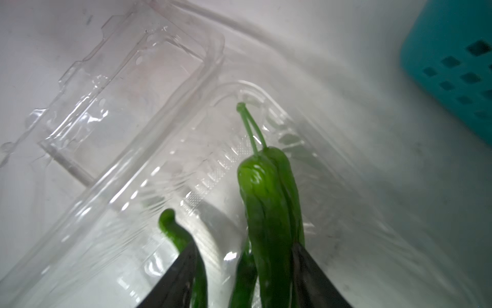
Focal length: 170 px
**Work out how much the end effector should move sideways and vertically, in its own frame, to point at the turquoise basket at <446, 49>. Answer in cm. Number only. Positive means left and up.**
-9.3, 9.2

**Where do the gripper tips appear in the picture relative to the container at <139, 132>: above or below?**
below

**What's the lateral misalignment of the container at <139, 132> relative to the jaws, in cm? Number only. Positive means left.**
8.5

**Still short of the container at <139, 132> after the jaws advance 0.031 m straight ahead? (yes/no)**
yes

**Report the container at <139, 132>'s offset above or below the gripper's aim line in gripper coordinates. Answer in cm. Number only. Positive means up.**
4.0

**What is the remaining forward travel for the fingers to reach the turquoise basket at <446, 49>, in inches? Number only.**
1.2

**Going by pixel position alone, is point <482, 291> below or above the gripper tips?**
below

